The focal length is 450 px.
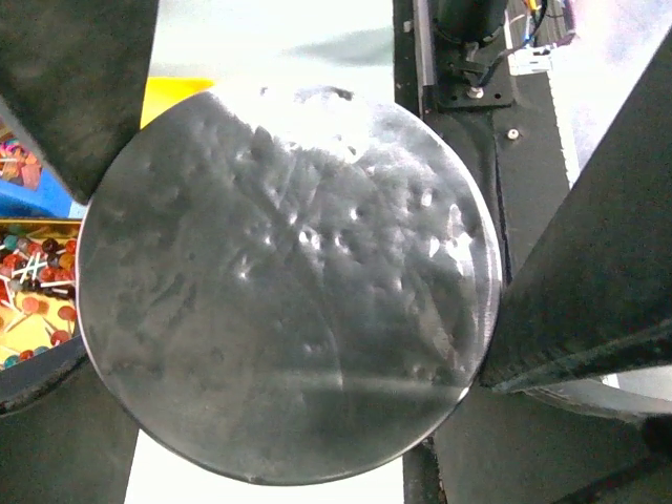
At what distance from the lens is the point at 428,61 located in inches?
18.30

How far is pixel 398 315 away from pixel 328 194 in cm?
2.8

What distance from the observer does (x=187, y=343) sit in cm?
7.9

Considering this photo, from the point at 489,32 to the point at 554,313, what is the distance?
45.4cm

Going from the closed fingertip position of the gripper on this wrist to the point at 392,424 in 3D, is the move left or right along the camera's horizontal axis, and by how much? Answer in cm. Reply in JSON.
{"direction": "right", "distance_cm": 2.6}

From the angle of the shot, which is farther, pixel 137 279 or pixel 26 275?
pixel 26 275

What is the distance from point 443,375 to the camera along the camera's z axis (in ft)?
0.272

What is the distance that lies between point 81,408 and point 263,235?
0.155 ft

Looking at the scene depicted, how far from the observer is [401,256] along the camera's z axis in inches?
3.48

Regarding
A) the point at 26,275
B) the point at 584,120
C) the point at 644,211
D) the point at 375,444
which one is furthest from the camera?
the point at 584,120

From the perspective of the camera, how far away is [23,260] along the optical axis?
15.88 inches

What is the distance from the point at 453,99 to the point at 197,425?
0.429m

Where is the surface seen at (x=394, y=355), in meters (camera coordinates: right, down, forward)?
(0.010, 0.019, 0.083)

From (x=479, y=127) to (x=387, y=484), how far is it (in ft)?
1.059

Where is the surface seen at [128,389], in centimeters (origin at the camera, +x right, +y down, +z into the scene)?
(-3.7, 2.5, 7.8)

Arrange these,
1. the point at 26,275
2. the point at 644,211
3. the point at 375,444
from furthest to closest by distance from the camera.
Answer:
the point at 26,275 → the point at 375,444 → the point at 644,211

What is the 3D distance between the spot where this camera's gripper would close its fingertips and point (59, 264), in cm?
35.0

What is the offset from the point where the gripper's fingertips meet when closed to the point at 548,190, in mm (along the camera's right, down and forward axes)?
(201, -72, 263)

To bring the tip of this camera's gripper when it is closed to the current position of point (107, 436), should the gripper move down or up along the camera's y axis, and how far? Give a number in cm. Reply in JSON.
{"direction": "down", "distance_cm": 2.1}

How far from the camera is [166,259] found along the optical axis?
83 millimetres

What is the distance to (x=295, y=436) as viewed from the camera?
0.078 meters

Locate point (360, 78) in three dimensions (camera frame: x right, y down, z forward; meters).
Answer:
(0.024, -0.179, 0.469)

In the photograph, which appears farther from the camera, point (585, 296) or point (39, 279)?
point (39, 279)

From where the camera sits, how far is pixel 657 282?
0.170 ft

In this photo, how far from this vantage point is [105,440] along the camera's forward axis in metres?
0.090

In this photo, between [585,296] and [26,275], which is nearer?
[585,296]

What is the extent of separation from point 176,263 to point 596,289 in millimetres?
68
